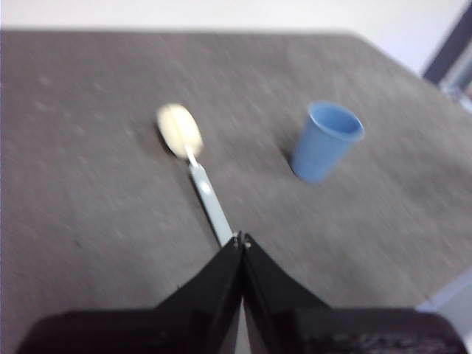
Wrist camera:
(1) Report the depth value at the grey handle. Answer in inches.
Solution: The grey handle appears at a camera distance of 17.4in.
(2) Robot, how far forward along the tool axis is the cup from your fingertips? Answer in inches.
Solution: The forward distance from the fingertips along the approach axis to the cup is 13.7in.
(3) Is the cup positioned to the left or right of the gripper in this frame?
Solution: To line up with the cup, the gripper must shift right.
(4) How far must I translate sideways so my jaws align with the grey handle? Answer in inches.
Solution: Laterally, the grey handle lies away from the gripper tips by 1.7in to the left.
